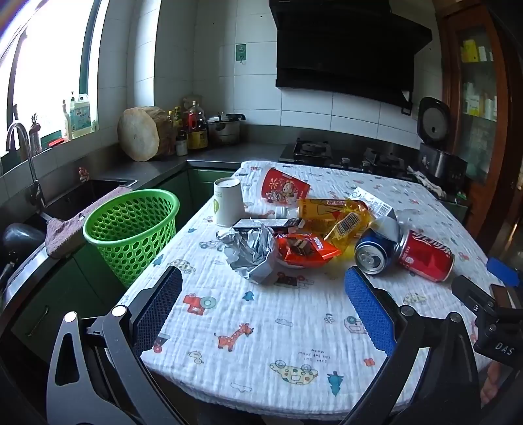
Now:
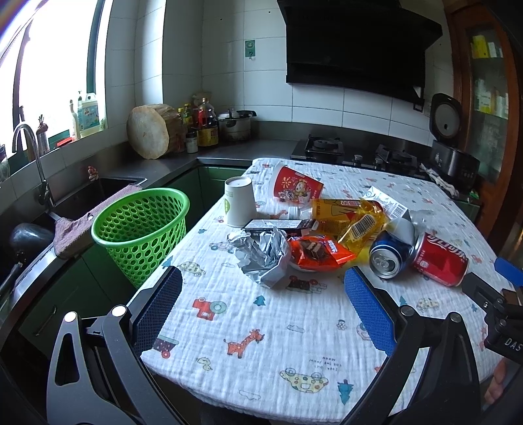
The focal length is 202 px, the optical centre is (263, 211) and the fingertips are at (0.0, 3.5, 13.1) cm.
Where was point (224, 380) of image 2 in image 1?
[216, 373]
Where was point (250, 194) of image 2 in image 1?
[239, 194]
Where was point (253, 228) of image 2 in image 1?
[241, 227]
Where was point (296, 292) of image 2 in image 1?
[284, 288]
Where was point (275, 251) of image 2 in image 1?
[263, 248]
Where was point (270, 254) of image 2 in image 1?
[257, 250]
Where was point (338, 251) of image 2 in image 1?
[323, 247]
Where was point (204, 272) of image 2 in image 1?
[194, 270]
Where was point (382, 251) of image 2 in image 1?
[367, 247]
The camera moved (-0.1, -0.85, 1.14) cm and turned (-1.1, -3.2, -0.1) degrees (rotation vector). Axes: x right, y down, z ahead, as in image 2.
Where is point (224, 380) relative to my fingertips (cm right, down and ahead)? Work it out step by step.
Same point in image 1: (216, 373)
Lens distortion: too large to triangulate
Estimated depth: about 15.2 cm
Right of the camera: about -4.1 cm
Down from the camera: about 17.7 cm
Offset = (right, down, depth) - fingertips = (-4.1, 17.7, 15.2) - (0.0, 3.5, 13.1) = (-4.1, 14.2, 2.1) cm
Is that point where the fingertips would close? no
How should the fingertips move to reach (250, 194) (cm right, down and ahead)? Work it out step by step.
Same point in image 1: (239, 194)
Lens distortion: small
Without the rotation = (239, 194) rotated by (1.1, 3.2, 0.1) degrees = (250, 190)
Parallax in y = 190 - 194 = -4 px, too small to triangulate
Estimated depth: about 38.4 cm
Right of the camera = (x - centre x) * depth / focal length = (250 - 263) * 38.4 / 202 = -2.5 cm
Down from the camera = (y - centre y) * depth / focal length = (194 - 211) * 38.4 / 202 = -3.2 cm
Offset = (right, down, depth) - fingertips = (-2.5, -3.2, 38.4) - (0.0, 3.5, 13.1) = (-2.5, -6.7, 25.3) cm
Is that point where the fingertips would close? no
